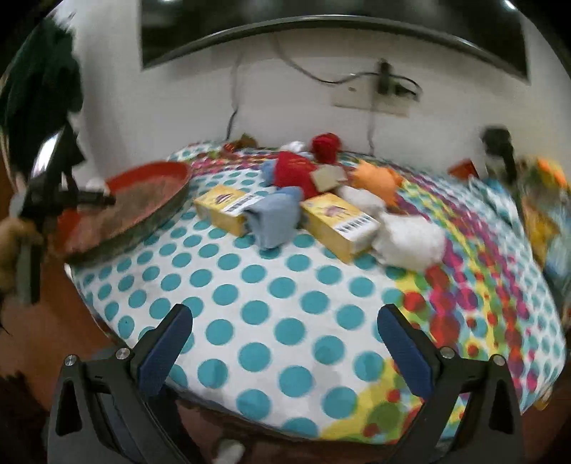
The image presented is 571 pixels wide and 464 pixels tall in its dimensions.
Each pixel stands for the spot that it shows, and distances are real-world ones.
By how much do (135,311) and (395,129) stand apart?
57.0cm

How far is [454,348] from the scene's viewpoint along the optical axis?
0.423 feet

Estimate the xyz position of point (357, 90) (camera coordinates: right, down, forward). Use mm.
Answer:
(159, -336, 380)

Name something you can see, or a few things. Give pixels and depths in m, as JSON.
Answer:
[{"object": "blue sock", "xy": [276, 217], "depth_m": 0.224}, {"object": "dotted cloth", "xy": [249, 285], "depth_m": 0.202}, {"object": "yellow boxes", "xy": [223, 211], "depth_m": 0.249}]

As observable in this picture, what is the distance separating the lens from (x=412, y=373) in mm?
66

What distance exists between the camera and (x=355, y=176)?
310mm

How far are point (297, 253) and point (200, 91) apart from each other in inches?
22.67

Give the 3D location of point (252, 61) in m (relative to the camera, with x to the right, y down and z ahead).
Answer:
(-0.078, -0.447, 0.401)

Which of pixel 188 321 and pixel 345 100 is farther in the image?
pixel 345 100

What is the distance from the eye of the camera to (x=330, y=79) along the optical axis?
1.268ft

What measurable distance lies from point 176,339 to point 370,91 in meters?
0.528

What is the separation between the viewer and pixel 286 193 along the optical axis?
0.238 meters

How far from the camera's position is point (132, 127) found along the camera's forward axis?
0.636 metres

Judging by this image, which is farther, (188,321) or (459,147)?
(459,147)

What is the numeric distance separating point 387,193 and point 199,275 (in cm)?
26.1

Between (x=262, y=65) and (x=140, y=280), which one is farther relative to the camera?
(x=262, y=65)

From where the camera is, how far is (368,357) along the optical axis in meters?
0.140

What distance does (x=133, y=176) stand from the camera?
0.428 meters
